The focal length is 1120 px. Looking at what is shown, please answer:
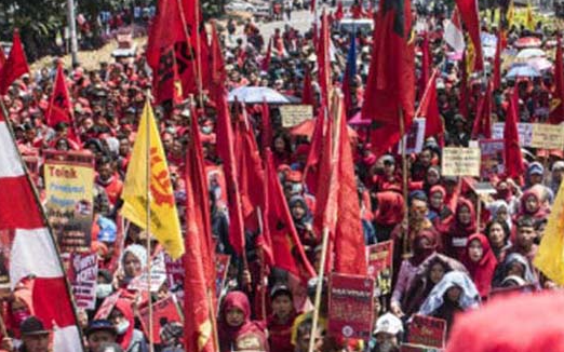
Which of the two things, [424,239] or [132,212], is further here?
[424,239]

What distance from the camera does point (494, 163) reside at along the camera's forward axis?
1306cm

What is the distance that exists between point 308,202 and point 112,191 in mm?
2850

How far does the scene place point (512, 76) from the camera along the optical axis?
25.0 metres

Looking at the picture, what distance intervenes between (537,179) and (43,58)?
110 ft

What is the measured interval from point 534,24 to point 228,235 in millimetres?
41893

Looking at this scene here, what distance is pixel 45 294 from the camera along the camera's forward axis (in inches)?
240

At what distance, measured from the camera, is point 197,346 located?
6.29 metres

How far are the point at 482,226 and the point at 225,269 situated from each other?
3.06m

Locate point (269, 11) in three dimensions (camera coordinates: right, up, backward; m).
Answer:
(-0.86, 11.65, -79.55)

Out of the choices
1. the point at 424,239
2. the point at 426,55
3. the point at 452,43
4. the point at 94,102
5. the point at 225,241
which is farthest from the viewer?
the point at 94,102

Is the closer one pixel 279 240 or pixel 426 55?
pixel 279 240

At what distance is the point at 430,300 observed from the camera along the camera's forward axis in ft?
25.7

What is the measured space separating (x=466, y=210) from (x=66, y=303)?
14.9ft

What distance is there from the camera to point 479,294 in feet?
28.2

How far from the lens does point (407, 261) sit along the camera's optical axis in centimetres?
902

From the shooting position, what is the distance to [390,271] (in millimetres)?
9331

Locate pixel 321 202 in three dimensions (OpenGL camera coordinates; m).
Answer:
(0.28, -0.19, -7.86)

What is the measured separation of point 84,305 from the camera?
27.2 feet

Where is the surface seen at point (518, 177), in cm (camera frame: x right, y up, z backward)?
(274, -2, -1288)

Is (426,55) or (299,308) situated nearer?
(299,308)

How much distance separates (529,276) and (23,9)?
114 ft

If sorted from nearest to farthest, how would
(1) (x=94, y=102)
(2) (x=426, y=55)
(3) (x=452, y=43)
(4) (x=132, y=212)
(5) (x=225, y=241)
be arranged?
(4) (x=132, y=212) < (5) (x=225, y=241) < (3) (x=452, y=43) < (2) (x=426, y=55) < (1) (x=94, y=102)
